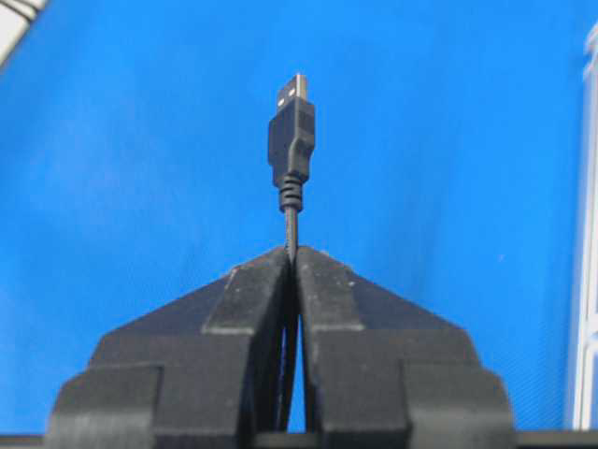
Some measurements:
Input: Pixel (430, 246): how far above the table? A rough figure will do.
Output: approximately 0 centimetres
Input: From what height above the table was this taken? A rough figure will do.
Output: approximately 22 centimetres
